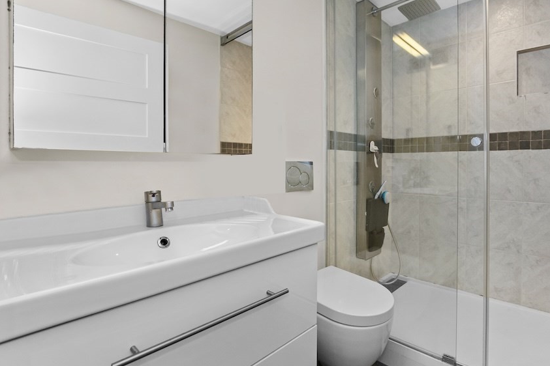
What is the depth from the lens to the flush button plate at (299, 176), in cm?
153.2
